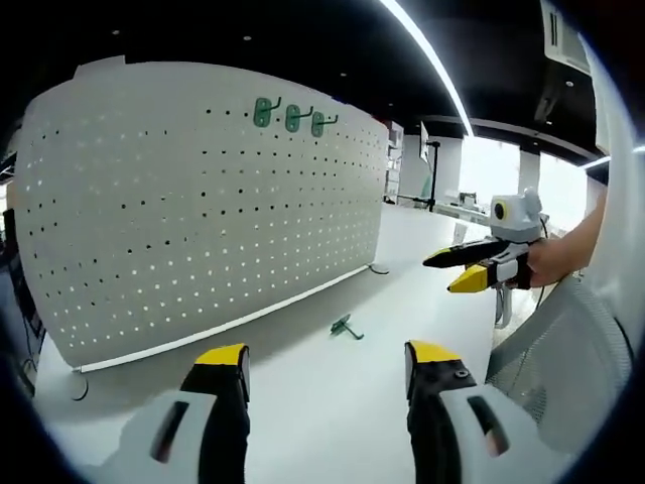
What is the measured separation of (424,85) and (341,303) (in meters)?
4.009

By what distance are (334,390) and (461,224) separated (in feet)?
3.221

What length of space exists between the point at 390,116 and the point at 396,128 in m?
0.328

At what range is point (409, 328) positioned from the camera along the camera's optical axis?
0.329 metres

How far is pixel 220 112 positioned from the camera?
199 millimetres

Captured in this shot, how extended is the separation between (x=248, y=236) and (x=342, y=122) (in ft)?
0.865

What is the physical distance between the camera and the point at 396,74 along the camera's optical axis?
2.430 meters

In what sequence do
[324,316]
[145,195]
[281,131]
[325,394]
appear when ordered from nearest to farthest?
[145,195] < [325,394] < [281,131] < [324,316]

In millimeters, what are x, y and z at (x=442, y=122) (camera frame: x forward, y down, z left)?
(4030, -3056, -2910)

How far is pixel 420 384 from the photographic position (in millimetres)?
63

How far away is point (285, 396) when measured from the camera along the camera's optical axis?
198 mm

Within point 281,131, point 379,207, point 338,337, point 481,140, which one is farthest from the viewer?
point 481,140

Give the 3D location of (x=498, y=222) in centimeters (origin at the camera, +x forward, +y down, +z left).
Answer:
(22.8, -3.4, -24.6)

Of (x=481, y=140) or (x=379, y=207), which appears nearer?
(x=379, y=207)

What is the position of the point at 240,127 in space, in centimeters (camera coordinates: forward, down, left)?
(22.6, -15.1, 10.8)

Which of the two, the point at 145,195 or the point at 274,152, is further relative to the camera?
the point at 274,152

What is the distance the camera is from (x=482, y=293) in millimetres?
435

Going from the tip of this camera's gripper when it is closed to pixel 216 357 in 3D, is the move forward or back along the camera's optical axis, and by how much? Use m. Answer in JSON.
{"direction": "back", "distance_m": 0.041}

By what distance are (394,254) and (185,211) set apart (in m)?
0.608

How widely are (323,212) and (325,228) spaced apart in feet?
0.106

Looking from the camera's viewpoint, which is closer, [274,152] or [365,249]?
[274,152]

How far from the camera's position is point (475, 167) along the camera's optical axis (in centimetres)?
409.8

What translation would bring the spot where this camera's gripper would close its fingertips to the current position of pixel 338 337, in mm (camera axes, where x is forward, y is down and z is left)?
(183, 89, -22)

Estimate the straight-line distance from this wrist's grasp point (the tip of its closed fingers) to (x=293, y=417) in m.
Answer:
0.144

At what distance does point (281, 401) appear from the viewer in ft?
0.623

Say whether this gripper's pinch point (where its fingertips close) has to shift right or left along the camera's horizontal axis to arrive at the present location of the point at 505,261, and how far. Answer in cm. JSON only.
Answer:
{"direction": "right", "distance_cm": 21.3}

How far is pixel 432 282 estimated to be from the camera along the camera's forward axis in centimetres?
49.2
